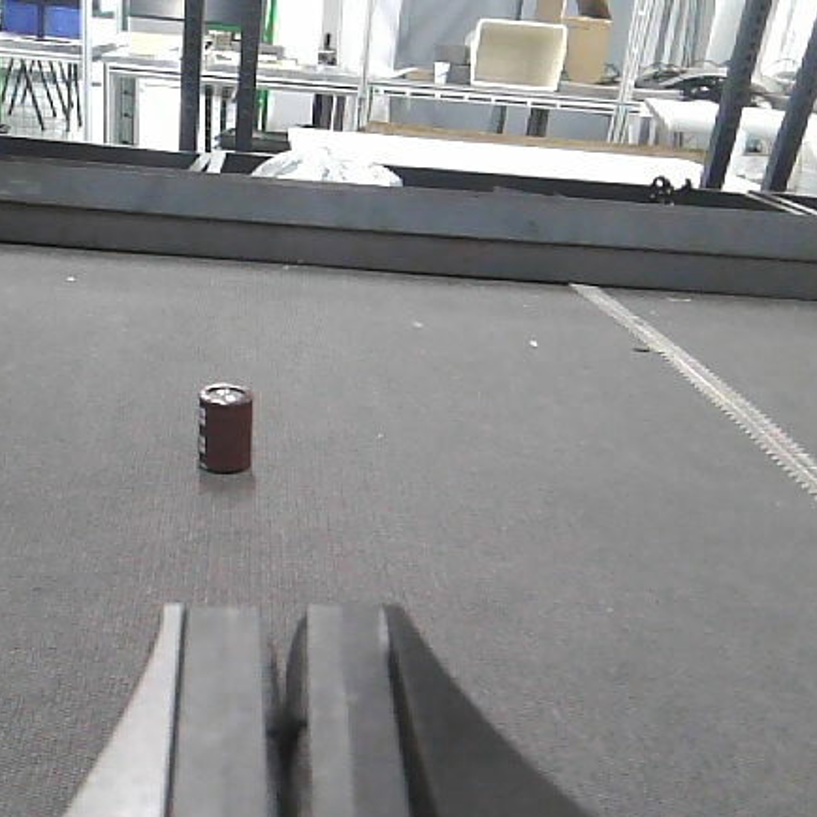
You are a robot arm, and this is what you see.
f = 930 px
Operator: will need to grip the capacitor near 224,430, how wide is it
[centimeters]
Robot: Around 2.8cm, I'd say.
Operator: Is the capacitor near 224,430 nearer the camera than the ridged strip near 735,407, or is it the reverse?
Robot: The capacitor, it seems.
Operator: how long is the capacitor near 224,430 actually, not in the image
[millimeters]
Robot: It measures roughly 49mm.
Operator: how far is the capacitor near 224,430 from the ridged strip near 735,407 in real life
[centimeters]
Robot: Just about 38.2cm.
